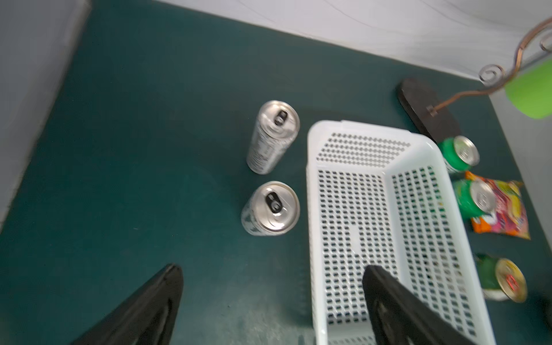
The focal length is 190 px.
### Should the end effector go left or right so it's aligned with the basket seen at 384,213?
Right.

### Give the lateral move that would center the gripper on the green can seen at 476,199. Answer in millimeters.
Something like 342 mm to the right.

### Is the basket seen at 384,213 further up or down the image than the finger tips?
In the image, the basket seen at 384,213 appears further up.

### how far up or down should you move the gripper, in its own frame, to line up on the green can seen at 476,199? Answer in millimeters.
Move 103 mm down.

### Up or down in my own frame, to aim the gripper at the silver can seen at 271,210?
It's down.

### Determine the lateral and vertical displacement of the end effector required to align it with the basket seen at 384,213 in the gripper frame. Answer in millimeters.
Move the gripper 230 mm to the right and 172 mm down.

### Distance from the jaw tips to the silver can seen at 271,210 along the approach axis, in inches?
About 4.4 in.

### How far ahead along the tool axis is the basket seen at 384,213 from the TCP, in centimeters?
Roughly 25.6 cm ahead of the tips.

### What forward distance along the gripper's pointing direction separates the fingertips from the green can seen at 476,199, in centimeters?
20.5 cm forward.

